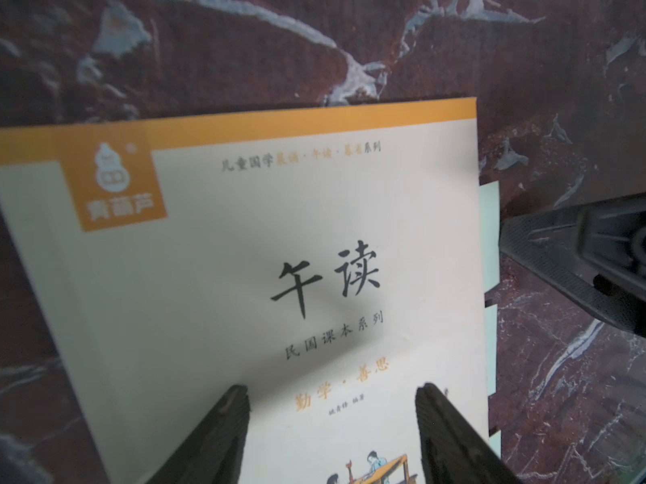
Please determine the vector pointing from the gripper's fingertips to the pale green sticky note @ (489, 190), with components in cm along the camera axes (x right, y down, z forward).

[8.0, -7.4, 4.2]

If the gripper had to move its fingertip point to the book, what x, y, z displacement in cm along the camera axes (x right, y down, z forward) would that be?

[-2.6, -4.8, -0.3]

